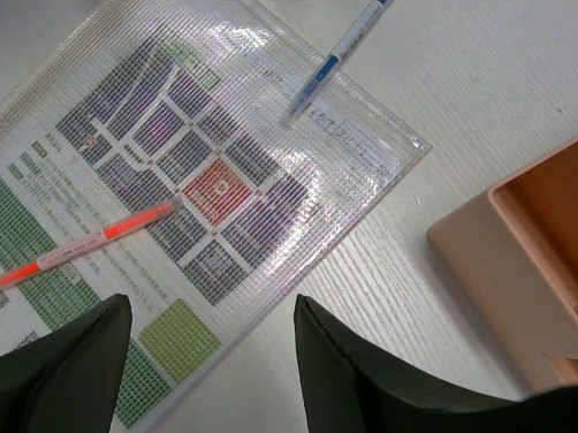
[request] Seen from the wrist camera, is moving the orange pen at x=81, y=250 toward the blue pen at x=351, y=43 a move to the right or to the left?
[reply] right
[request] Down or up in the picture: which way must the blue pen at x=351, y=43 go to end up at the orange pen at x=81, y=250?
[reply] down
